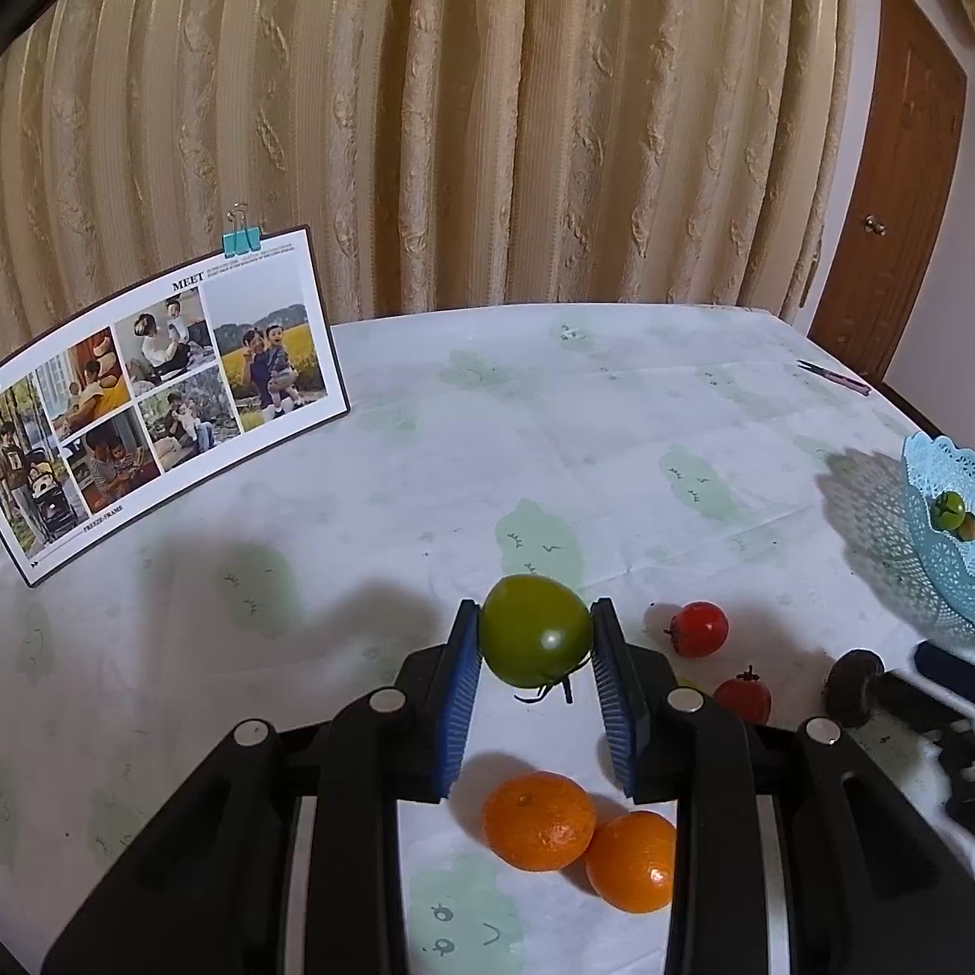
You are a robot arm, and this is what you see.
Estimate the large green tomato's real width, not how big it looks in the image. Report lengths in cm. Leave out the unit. 3.0
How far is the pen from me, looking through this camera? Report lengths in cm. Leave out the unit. 46.5
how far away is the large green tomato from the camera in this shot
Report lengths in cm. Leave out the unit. 11.1
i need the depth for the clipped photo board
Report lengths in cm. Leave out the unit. 21.2
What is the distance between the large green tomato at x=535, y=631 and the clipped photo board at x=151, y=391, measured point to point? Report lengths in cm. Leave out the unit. 28.1
